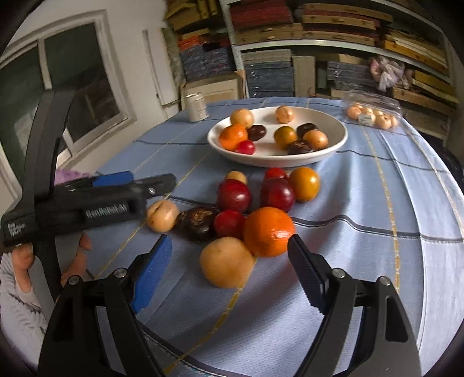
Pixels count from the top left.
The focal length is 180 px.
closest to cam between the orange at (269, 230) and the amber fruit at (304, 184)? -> The orange.
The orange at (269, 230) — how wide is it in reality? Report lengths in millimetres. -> 45 millimetres.
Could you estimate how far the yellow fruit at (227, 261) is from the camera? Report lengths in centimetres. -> 13.2 centimetres.
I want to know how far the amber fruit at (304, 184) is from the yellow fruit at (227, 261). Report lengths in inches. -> 4.5 inches.
